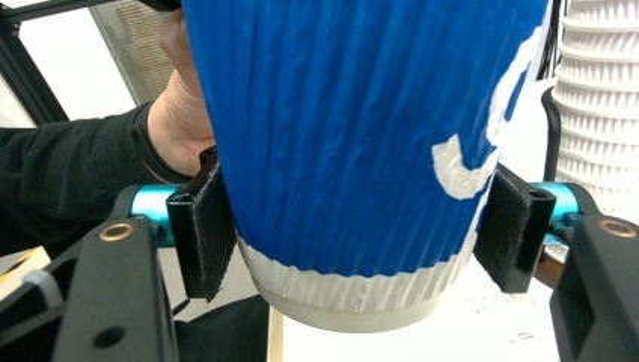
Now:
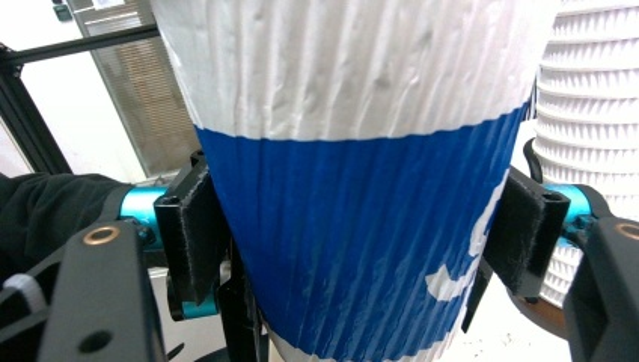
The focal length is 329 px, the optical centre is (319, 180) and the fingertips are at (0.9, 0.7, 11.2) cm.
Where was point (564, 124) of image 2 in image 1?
[587, 66]
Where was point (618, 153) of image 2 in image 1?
out of view
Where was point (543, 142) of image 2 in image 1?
[564, 87]
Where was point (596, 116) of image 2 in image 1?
[620, 54]
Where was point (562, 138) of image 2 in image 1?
[585, 81]
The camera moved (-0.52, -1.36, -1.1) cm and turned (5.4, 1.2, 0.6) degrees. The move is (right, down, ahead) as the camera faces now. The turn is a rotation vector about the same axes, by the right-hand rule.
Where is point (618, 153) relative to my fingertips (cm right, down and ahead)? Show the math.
Match in image 1: out of view, so can't triangulate
Depth ≈ 18.5 cm
Right of the camera ≈ 17.0 cm
Down from the camera ≈ -1.6 cm
Offset = (right, down, depth) - fingertips = (17.0, -1.6, 18.5) - (0.9, 0.7, 11.2) = (16.1, -2.3, 7.3) cm
Would the fingertips close on that exact spot? no
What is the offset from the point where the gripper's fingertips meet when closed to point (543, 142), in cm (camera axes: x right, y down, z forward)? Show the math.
Match in image 1: (564, 87)
Lens distortion: small
With the camera's turn undone = (564, 87) rotated by (-5.4, -1.2, -0.6) degrees = (548, 118)
Shift in y = 118 - 142 = -24 px
Pixels from centre = 118 - 180 = -62 px
Depth = (focal length * move down - pixels from centre * move ahead) / shift = (329 * (-1.36) - (-62) * (-1.1)) / (-24) = (-447.44 - 68.2) / (-24) = -515.64 / (-24) = 21.5 cm
Right of the camera ≈ 14.8 cm
Down from the camera ≈ -2.5 cm
Offset = (right, down, depth) - fingertips = (14.8, -2.5, 21.5) - (0.9, 0.7, 11.2) = (13.9, -3.2, 10.3) cm
Would the fingertips close on that exact spot? no
